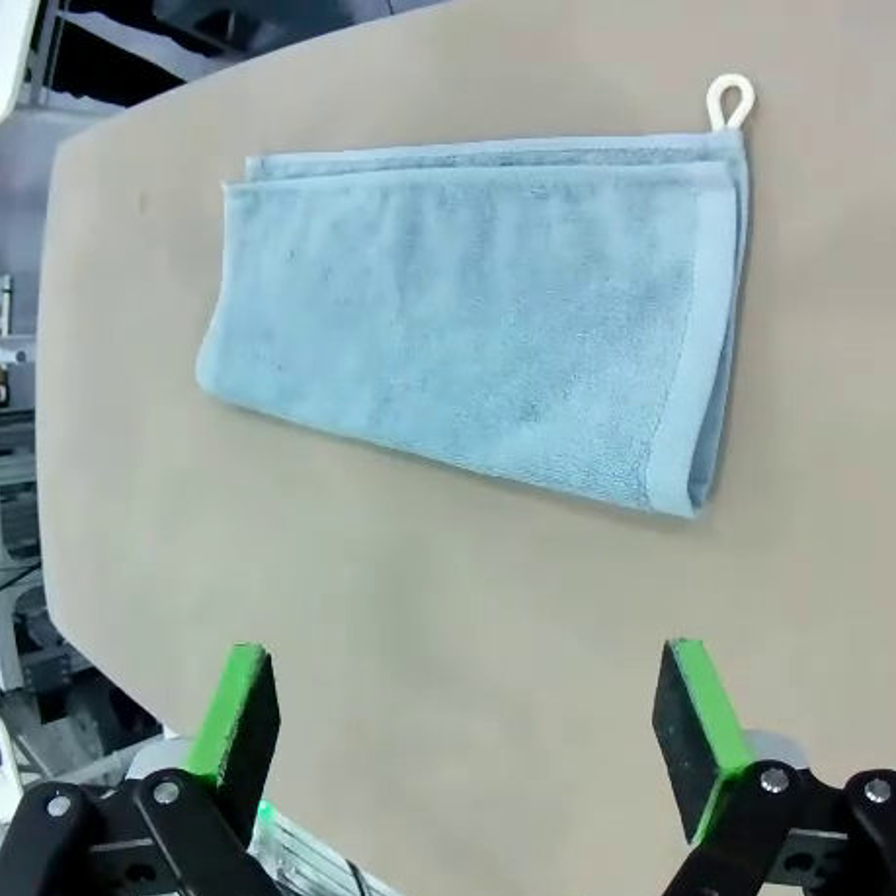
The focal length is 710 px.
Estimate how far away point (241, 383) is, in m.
0.49
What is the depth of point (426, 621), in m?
0.41
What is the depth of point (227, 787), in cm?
10.0
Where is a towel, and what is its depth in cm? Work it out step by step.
Position in the image: (487, 313)
Edges: (449, 466), (496, 141)
Span in pixels = √((496 - 449)² + (466 - 141)²) = 328 px
True span ≈ 17.7 cm
Distance from the camera = focal length × true span / span in pixels = 710 × 17.7 / 328 = 38.3 cm
